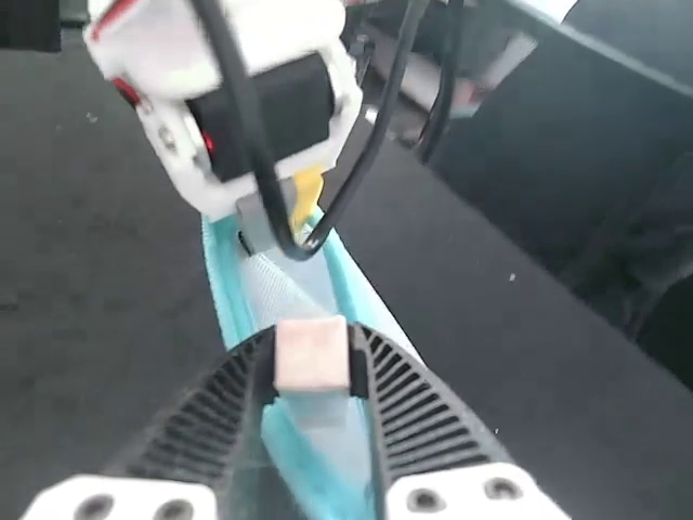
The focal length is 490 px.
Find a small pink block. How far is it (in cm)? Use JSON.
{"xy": [311, 349], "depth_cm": 11.8}
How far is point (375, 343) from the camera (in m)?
0.120
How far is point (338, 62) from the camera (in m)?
0.115
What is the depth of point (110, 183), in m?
0.365
